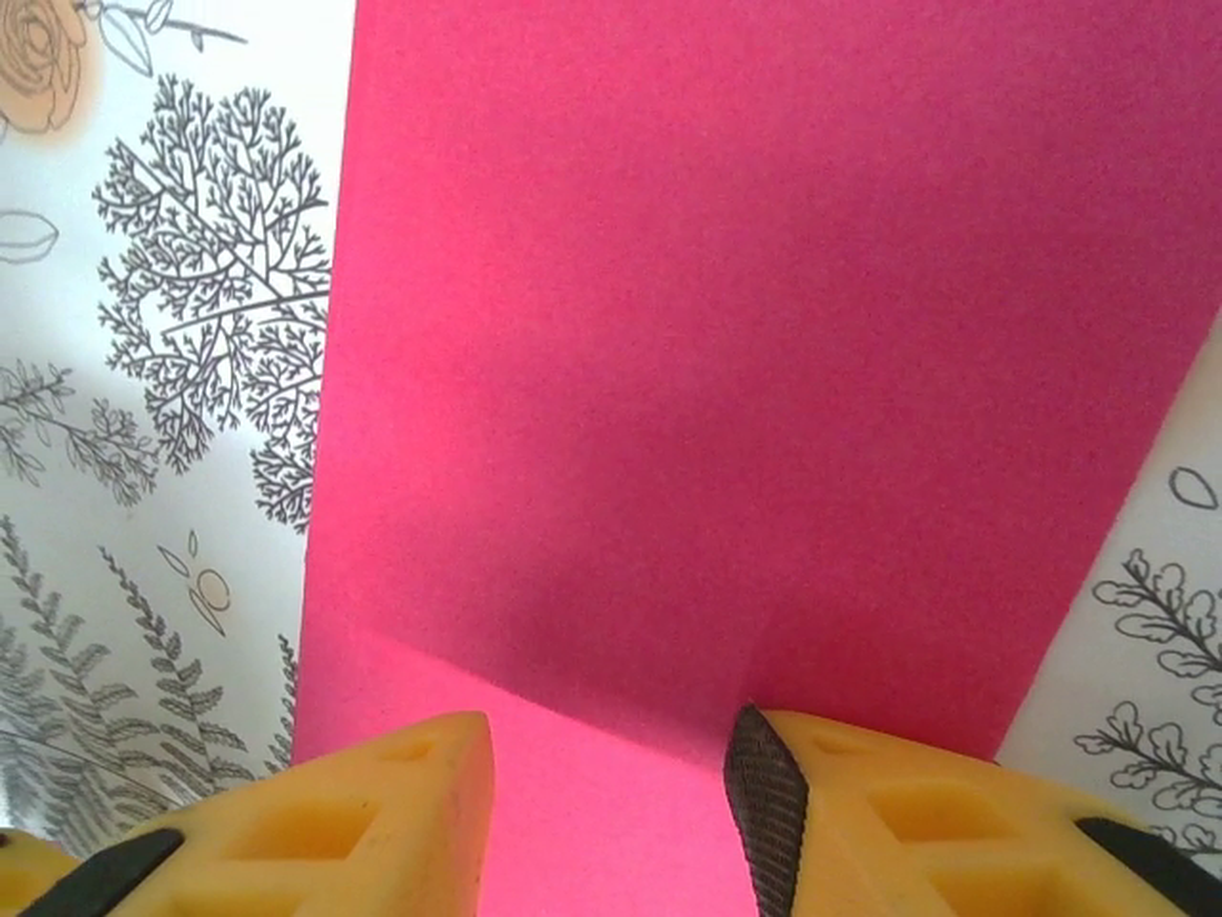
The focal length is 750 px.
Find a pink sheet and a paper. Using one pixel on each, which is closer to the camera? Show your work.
Pink sheet: pixel (770, 329), depth ≈ 8.0 cm
Paper: pixel (172, 144), depth ≈ 10.7 cm
Depths: 8.0 < 10.7
Closer: pink sheet
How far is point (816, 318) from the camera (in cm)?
7.8
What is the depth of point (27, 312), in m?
0.128
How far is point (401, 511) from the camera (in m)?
0.105
